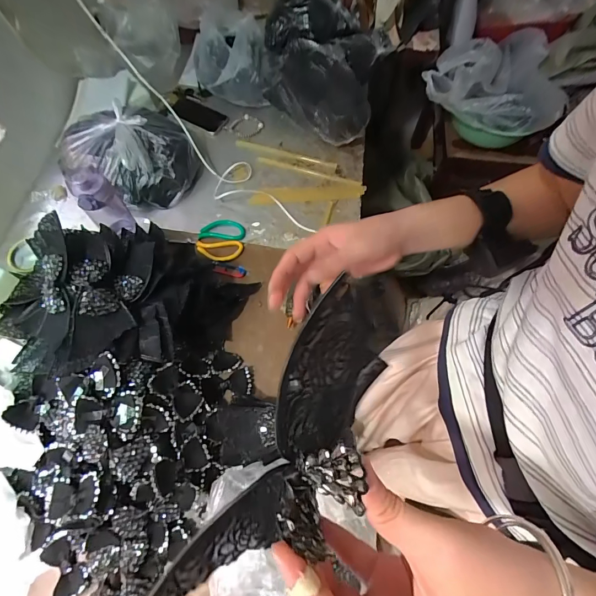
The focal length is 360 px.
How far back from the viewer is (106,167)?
75.6cm

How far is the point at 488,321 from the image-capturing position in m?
0.426

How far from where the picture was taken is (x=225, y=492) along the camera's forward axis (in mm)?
538

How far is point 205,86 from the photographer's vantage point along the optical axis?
0.964 meters

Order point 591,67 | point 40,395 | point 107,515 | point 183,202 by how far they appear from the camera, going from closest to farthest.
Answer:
1. point 107,515
2. point 40,395
3. point 183,202
4. point 591,67

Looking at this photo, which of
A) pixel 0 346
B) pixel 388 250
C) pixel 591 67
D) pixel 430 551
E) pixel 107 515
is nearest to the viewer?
pixel 430 551

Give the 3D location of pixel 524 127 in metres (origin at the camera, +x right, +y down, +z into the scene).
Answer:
(0.679, -0.513, 1.065)

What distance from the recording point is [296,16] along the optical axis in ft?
2.826

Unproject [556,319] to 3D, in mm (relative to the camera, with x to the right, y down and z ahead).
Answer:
(195, 16, 273)

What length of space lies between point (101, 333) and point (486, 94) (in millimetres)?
1170

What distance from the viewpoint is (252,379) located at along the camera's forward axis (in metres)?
0.680

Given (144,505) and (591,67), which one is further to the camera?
(591,67)

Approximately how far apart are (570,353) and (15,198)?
1.088 meters

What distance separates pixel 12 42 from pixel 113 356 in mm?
805

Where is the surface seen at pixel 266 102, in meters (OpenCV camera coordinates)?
(-0.090, -0.548, 0.984)

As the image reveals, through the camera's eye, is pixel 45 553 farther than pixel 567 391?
Yes

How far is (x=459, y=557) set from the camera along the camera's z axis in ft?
0.564

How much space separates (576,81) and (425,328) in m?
1.209

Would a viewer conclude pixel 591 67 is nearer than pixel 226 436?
No

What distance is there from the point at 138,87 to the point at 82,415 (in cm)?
83.4

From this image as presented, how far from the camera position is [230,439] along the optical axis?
1.915 feet

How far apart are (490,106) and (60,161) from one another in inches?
45.66

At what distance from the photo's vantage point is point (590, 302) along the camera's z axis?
24.3 cm
